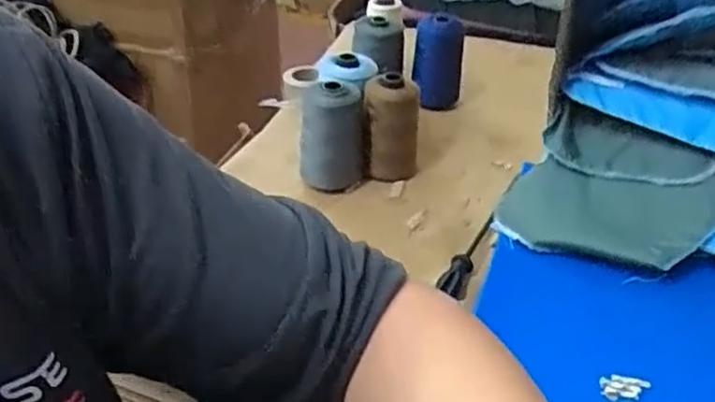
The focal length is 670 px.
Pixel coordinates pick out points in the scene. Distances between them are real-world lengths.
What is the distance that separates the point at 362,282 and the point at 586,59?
479 mm

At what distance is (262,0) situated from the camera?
5.356 feet

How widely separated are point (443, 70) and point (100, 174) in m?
0.709

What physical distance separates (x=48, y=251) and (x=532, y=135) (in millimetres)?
626

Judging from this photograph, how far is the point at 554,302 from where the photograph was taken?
0.610 metres

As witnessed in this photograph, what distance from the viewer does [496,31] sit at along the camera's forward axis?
110.9cm

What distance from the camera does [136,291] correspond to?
11.30 inches

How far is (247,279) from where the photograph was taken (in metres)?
0.293

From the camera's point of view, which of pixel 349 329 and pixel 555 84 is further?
pixel 555 84

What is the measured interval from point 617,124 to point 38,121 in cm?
57.7

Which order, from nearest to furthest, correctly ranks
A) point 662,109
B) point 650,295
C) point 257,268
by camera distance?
point 257,268 → point 650,295 → point 662,109

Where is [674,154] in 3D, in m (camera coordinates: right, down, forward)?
(0.305, -0.045, 0.648)

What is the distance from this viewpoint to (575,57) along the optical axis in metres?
0.699

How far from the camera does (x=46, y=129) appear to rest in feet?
0.783

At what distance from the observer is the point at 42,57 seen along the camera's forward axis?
24.1 cm

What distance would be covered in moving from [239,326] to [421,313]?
84 mm

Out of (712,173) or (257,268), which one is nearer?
(257,268)

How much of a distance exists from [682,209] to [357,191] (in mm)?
323

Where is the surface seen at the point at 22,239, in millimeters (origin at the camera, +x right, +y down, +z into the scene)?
(-139, 16, 280)

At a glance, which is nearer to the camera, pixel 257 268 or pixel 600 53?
pixel 257 268

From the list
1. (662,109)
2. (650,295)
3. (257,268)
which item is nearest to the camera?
(257,268)

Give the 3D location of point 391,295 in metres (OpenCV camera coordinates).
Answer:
(0.016, 0.045, 0.320)

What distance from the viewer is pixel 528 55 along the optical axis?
1.005m
